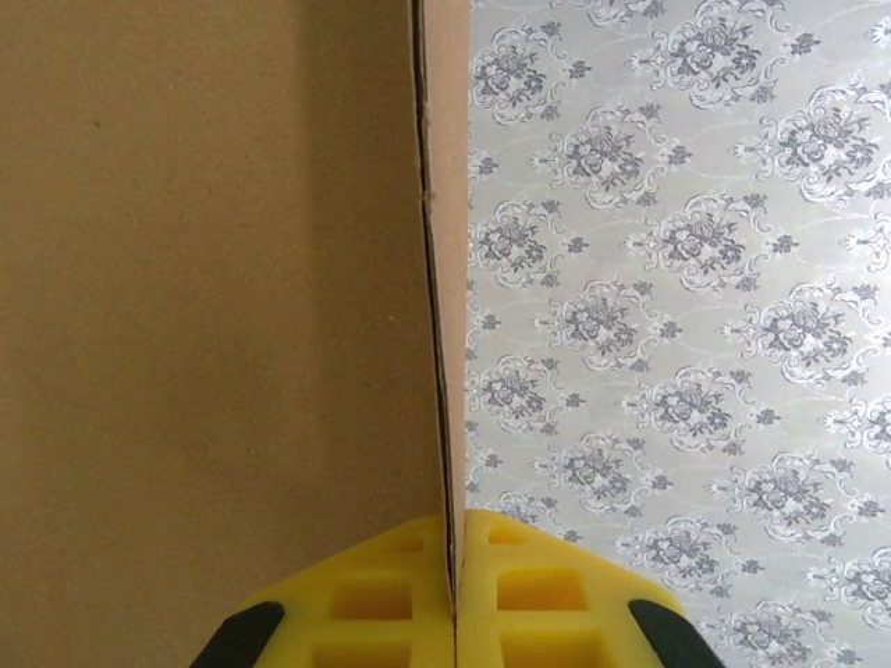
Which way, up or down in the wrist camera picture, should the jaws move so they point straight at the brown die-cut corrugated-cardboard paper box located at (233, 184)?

up

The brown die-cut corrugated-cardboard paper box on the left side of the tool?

yes

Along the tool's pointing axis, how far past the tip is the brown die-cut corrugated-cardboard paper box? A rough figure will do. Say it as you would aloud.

six centimetres

